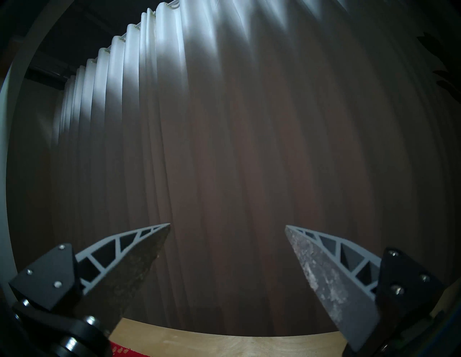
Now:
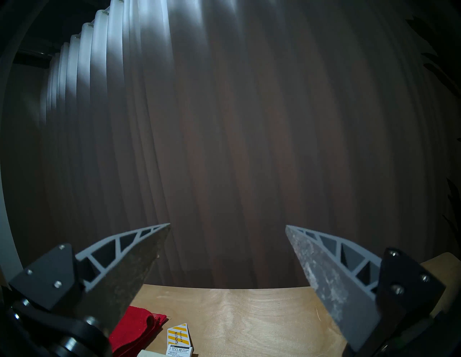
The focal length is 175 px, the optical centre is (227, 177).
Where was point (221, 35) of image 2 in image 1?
[235, 62]
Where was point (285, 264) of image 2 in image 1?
[306, 301]
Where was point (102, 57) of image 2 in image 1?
[118, 81]
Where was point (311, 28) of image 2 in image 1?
[325, 53]
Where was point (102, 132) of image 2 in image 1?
[113, 155]
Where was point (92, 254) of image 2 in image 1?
on the gripper
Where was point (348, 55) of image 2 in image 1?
[364, 78]
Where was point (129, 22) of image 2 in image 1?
[146, 49]
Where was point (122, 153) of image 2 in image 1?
[133, 177]
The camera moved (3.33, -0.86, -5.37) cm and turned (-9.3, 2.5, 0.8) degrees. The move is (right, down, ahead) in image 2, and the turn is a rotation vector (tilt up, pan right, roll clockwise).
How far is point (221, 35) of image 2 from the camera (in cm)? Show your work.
Match in image 1: (235, 62)
Lens distortion: too large to triangulate
Depth: about 88.0 cm
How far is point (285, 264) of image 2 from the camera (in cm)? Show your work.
Match in image 1: (306, 301)
Lens distortion: too large to triangulate
Depth: about 87.5 cm
